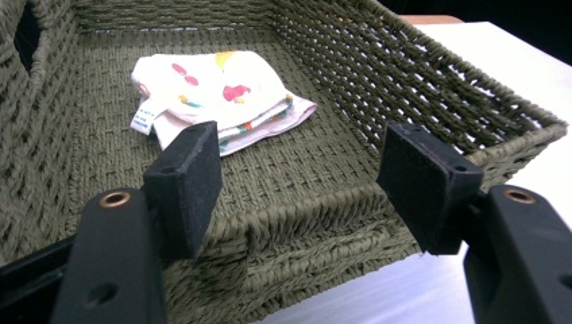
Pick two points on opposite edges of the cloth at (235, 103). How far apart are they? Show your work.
Physical span ≈ 15.6 cm
Edges: (140, 103), (313, 103)
Span in pixels = 313 − 140 = 173 px
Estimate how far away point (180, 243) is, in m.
0.07
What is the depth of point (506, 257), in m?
0.06
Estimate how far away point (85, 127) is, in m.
0.25
